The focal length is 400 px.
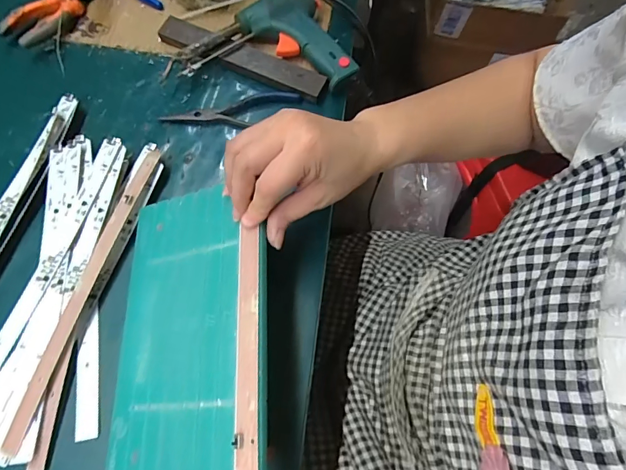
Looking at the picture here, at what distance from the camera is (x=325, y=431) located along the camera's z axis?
0.446 m

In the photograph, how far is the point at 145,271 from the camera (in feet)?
1.163

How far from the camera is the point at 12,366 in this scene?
0.339 metres

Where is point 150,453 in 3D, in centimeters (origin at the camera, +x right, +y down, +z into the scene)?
(-11.9, 16.0, 29.5)

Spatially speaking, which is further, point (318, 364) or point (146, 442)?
point (318, 364)

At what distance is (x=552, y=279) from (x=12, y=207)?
466 mm

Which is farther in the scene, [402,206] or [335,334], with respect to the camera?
[402,206]

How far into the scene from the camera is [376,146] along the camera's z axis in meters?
0.316

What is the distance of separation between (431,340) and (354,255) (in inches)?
6.95

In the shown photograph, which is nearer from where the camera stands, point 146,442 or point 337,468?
point 146,442

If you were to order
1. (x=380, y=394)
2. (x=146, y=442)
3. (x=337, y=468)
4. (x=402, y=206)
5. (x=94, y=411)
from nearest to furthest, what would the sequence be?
1. (x=146, y=442)
2. (x=94, y=411)
3. (x=337, y=468)
4. (x=380, y=394)
5. (x=402, y=206)

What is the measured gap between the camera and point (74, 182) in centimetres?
39.1

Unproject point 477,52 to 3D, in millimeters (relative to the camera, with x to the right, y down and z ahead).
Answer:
(470, -520, 1139)

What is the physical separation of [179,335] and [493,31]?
1178mm

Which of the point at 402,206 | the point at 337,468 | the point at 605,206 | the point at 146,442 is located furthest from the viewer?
the point at 402,206

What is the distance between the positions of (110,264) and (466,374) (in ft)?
1.048

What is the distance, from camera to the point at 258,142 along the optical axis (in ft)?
0.949

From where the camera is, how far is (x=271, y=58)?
45.4cm

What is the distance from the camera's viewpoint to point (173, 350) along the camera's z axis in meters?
0.316

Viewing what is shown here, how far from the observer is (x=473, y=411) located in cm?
26.9

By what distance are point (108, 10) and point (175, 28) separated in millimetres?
101

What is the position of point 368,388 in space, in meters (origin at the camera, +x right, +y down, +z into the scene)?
(0.061, 0.168, 0.446)

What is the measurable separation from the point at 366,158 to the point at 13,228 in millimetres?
344
